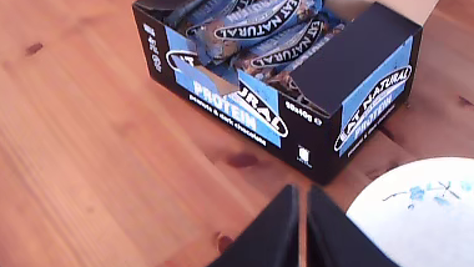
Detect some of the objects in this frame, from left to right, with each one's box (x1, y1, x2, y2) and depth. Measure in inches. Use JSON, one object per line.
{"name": "blue snack bar", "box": [232, 14, 329, 81], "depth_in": 19.8}
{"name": "blue snack bar", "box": [269, 22, 344, 99], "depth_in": 17.8}

